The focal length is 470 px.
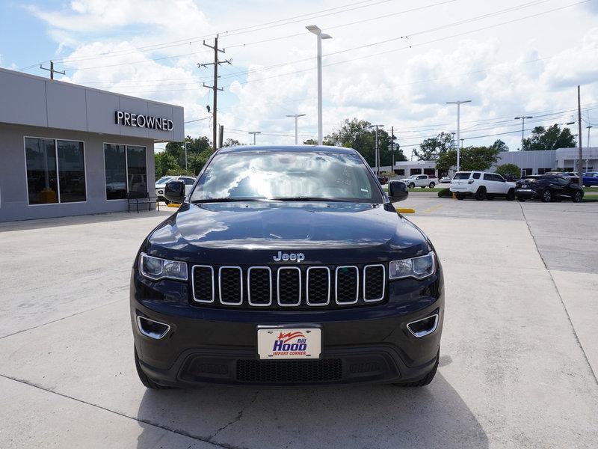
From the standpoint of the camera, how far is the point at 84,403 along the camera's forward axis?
2.94m

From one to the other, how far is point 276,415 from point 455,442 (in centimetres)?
101

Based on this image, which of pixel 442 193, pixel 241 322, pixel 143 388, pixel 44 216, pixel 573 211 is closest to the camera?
pixel 241 322

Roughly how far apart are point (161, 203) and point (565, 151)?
69.8 m

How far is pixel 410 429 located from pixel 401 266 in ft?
3.03

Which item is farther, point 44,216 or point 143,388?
point 44,216

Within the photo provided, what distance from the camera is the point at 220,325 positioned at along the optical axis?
237 centimetres

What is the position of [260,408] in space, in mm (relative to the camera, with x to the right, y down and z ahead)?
(-234, 1120, 2887)

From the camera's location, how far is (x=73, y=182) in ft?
54.8

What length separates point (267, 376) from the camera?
2430 mm

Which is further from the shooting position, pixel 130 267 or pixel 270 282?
pixel 130 267

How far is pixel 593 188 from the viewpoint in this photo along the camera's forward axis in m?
46.0

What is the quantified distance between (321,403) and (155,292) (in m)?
1.24

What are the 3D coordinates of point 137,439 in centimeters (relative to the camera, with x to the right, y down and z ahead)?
(-87, 116, 256)

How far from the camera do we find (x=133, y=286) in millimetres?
2695

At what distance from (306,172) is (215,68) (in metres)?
33.1

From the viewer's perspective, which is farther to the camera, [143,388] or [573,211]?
[573,211]

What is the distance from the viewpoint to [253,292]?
8.05 feet

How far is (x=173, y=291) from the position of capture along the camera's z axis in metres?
2.51

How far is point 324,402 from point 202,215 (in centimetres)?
143

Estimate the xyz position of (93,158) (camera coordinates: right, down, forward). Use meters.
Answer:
(-7.56, -2.43, 17.42)

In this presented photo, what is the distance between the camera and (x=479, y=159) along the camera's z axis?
155ft

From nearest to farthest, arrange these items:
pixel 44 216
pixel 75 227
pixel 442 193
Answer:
pixel 75 227 → pixel 44 216 → pixel 442 193
